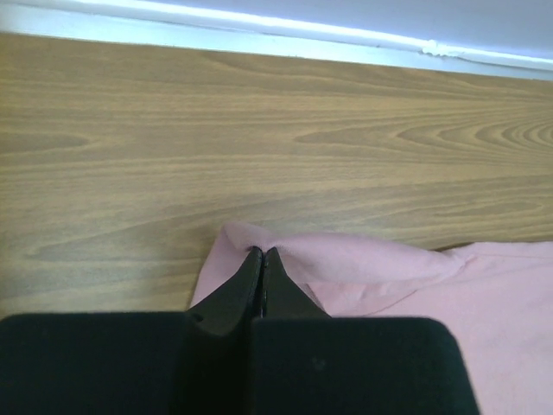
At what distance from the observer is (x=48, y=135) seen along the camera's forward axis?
21.6 cm

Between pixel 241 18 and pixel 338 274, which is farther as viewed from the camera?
pixel 241 18

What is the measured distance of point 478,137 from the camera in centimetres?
32.6

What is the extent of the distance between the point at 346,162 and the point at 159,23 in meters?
0.177

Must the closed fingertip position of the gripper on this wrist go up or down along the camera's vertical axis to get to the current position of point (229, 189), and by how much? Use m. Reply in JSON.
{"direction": "up", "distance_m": 0.035}

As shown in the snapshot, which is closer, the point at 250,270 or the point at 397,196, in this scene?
the point at 250,270

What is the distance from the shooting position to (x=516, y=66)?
1.156ft

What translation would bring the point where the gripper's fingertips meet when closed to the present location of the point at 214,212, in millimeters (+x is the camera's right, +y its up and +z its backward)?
(-39, 18, -93)

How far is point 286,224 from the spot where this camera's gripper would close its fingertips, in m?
0.109

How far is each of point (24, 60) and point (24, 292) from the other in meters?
0.149

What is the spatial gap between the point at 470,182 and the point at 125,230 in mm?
300

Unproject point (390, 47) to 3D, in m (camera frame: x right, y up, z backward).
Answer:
(0.102, 0.150, -0.307)

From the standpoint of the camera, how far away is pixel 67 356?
31 mm

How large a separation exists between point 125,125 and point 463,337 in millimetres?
321

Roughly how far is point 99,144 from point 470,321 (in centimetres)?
33.0

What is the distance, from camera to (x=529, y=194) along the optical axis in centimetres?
33.7

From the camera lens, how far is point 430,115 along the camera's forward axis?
0.311 m

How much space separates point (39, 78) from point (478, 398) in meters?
0.418

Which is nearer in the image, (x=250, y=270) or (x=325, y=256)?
(x=250, y=270)

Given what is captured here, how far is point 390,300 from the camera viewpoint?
10.65 inches

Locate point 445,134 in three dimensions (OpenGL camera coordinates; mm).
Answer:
(156, 72, -314)

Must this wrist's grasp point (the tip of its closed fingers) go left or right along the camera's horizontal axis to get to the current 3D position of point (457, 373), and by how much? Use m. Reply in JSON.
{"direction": "right", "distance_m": 0.022}

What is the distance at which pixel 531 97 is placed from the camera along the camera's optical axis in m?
0.355

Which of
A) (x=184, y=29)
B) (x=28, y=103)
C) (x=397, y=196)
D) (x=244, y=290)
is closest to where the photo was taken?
(x=244, y=290)

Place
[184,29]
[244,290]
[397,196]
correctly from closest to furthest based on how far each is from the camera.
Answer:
[244,290] → [184,29] → [397,196]

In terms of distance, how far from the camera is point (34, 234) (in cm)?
20.8

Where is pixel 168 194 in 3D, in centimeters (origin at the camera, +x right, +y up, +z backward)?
(-7.7, 1.2, -23.4)
